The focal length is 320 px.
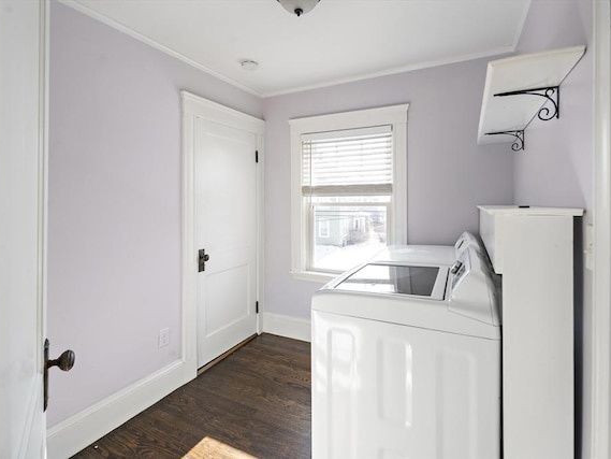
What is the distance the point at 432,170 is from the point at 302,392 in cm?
201

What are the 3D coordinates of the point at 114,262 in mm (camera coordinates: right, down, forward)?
(-1190, 207, 2059)

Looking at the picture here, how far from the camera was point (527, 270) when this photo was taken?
3.39ft

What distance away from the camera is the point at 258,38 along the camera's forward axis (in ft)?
7.34

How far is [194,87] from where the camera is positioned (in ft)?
8.54

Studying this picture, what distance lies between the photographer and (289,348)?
3.06 m

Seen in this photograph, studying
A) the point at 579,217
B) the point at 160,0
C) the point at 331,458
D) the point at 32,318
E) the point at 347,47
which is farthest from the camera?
the point at 347,47

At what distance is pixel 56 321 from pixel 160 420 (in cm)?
89

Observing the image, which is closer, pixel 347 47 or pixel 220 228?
pixel 347 47

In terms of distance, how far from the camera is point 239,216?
3119mm

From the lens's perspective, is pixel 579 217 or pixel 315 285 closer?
pixel 579 217

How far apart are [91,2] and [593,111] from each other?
2392mm

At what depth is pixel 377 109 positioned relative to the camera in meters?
2.80

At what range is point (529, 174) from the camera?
5.78ft

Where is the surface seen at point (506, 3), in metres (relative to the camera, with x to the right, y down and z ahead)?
(1.15, -1.29, 1.82)

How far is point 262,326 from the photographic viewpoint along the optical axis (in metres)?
3.44

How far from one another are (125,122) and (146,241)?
2.56ft

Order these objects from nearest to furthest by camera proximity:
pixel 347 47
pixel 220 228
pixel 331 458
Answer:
1. pixel 331 458
2. pixel 347 47
3. pixel 220 228

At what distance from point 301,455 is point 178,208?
1827mm

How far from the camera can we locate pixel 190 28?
6.95 feet

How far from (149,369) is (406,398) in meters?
1.84

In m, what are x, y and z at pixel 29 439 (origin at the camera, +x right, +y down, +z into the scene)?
(-0.44, 0.33, 0.53)

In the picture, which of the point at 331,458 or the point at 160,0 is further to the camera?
the point at 160,0
